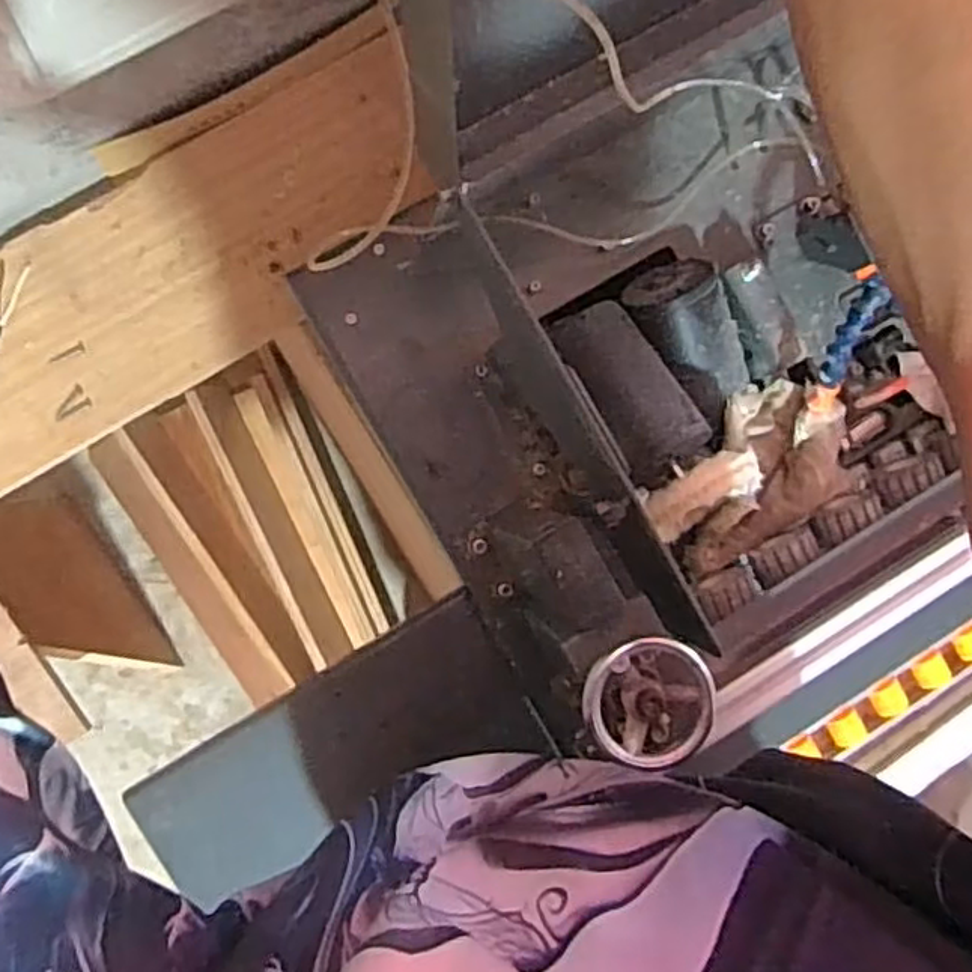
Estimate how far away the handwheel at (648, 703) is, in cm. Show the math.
Opposite edges: (581, 703), (715, 703)
Physical size: about 7.6 cm
Apparent size = 715 - 581 = 134 px
Focal length: about 900 px
Distance = focal length * physical size / apparent size = 900 * 7.6 / 134 = 51.0 cm
